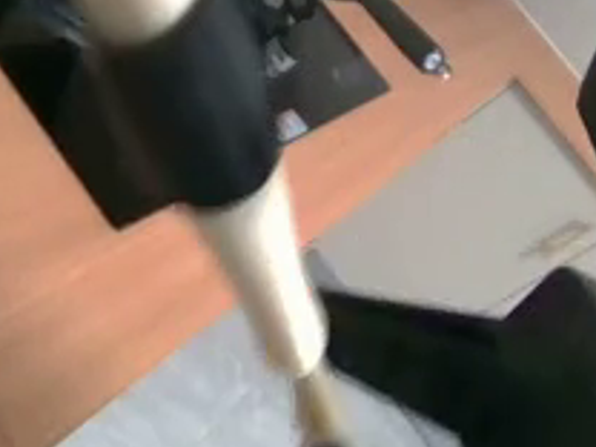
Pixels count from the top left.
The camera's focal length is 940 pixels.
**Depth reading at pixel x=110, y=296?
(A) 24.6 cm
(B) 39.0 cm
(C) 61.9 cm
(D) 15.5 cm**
(C)

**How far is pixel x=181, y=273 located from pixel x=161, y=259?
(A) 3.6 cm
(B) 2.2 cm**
(B)

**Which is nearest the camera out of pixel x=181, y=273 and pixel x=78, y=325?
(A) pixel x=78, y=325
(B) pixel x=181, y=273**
(A)

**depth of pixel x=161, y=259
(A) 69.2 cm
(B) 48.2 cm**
(A)

